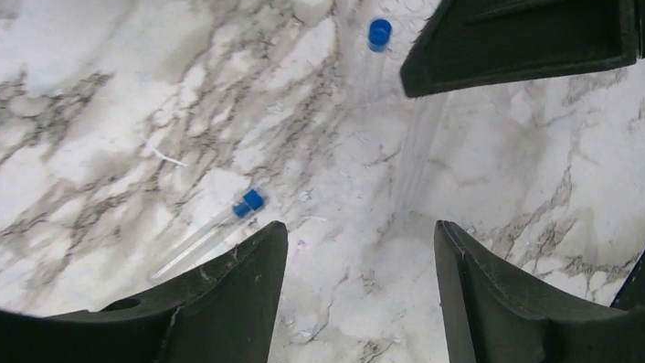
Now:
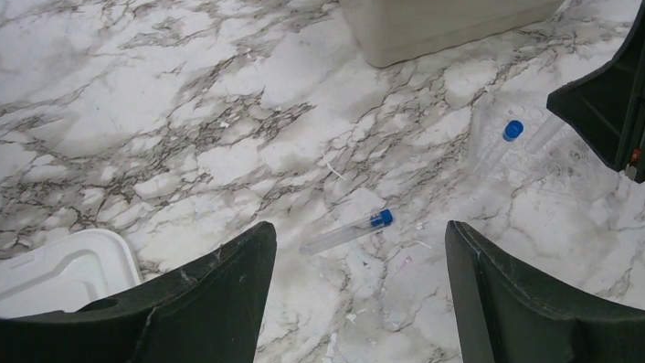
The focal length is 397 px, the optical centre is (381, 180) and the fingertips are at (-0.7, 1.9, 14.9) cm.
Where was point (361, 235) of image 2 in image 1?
[229, 233]
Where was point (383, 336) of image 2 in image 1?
[294, 354]
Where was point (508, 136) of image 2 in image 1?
[375, 45]
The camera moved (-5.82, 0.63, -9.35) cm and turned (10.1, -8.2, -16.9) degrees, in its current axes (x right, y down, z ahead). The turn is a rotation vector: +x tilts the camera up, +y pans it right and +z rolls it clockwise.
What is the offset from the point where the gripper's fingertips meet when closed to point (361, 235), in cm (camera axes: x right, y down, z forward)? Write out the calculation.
Same point in image 1: (229, 233)
Lens distortion: small
With the camera's turn undone = (229, 233) rotated by (-10.1, 8.2, 16.9) degrees = (268, 263)
Disparity in x = 268 - 361 = -93 px
Pixels from centre = 268 - 381 = -113 px
Depth = (focal length × move right - pixels from centre × move ahead) / disparity = (397 × (-5.82) - (-113) × (-9.35)) / (-93) = (-2310.54 - 1056.55) / (-93) = -3367.09 / (-93) = 36.2 cm
Right of the camera = (x - centre x) × depth / focal length = (361 - 381) × 36.2 / 397 = -1.8 cm
Down from the camera = (y - centre y) × depth / focal length = (235 - 180) × 36.2 / 397 = 5.0 cm
From the fingertips = (right, down, depth) - fingertips = (-1.8, 5.0, 36.2) - (-0.7, 1.9, 14.9) = (-1.1, 3.1, 21.3) cm
Is that point where the fingertips would close? no
